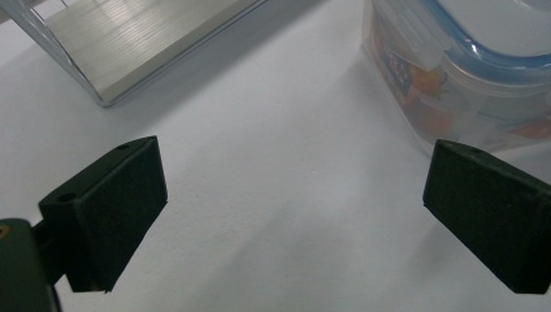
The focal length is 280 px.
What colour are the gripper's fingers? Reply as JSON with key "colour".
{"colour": "black"}
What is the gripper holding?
Nothing, it's empty.
Tell me the distance from the viewpoint to the container at pixel (468, 72). Give it in millimetres. A rough figure will do.
90 millimetres.
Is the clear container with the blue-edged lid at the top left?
No, it's at the top right.
Judging from the image, how far is the container at pixel (468, 72) from the surface at (360, 90)? Give it in millimetres. A rough figure will do.
86 millimetres.
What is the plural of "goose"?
Geese
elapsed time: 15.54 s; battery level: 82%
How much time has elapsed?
The elapsed time is 15.54 seconds.
